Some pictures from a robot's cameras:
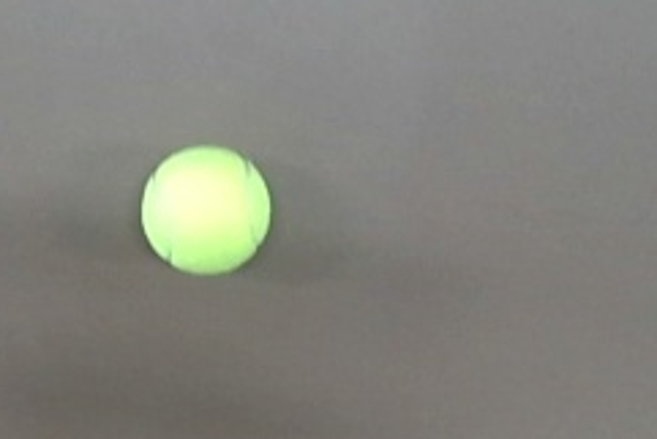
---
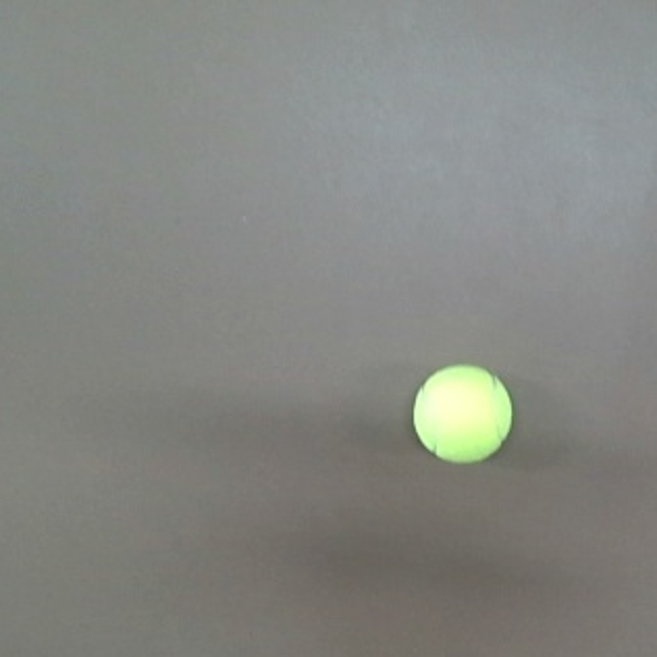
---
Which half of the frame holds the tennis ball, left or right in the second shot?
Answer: right
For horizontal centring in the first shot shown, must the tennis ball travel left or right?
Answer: right
